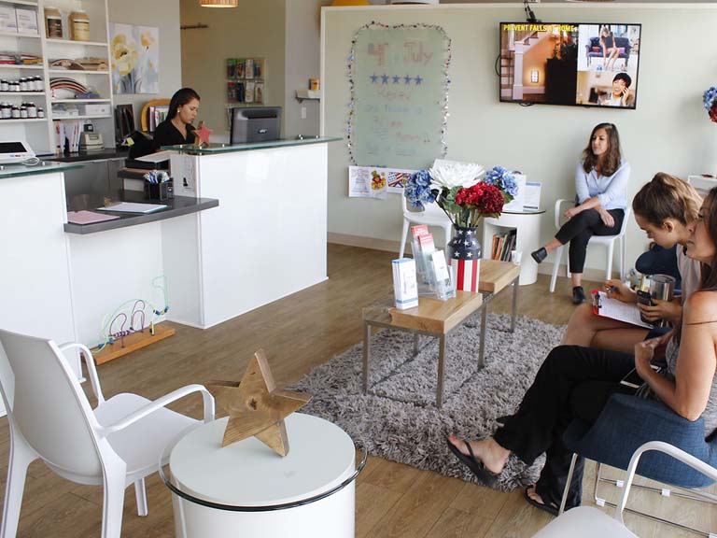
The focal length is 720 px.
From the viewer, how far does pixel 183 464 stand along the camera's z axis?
1.77 meters

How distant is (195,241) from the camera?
4234mm

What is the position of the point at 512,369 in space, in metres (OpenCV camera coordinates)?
(0.81, 0.53, 3.79)

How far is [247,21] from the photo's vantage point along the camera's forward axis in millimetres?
8234

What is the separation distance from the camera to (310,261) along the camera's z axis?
5.30 meters

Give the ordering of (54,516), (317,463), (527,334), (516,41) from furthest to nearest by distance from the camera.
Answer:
(516,41) > (527,334) > (54,516) > (317,463)

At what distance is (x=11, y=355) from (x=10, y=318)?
4.62ft

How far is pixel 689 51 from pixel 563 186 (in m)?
1.31

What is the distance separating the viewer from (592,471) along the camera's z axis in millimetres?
2873

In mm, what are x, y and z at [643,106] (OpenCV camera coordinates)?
(2150, -1228, 5395)

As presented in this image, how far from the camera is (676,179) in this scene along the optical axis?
2570mm

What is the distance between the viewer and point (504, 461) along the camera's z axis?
2553 mm

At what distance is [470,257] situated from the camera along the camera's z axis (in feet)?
11.7

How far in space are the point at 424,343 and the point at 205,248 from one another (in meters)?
1.41

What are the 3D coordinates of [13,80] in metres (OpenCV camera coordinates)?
(-2.77, -1.51, 5.75)

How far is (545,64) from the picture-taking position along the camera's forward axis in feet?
18.2

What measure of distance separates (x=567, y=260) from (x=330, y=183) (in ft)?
7.47

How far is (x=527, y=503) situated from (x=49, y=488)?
1758 millimetres

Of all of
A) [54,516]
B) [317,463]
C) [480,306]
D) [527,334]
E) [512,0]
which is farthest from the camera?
[512,0]

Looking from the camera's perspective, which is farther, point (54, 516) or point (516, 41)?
point (516, 41)

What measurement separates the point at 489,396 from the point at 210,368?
4.75ft

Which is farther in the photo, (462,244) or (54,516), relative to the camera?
(462,244)

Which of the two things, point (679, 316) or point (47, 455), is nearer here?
point (47, 455)
